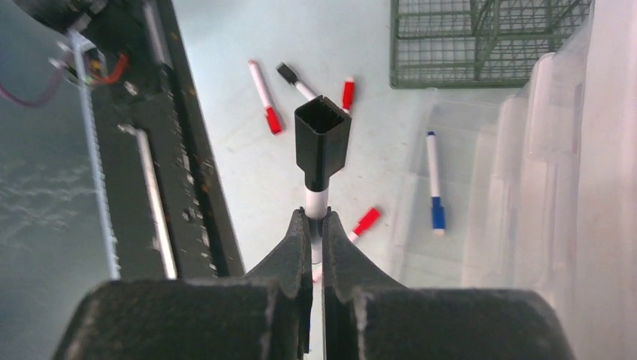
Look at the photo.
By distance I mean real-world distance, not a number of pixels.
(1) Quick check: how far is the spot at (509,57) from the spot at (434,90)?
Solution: Close to 91 mm.
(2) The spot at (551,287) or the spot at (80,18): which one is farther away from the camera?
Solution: Looks like the spot at (80,18).
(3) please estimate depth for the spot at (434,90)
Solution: Roughly 372 mm from the viewpoint.
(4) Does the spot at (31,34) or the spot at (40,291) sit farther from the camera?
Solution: The spot at (31,34), it's more distant.
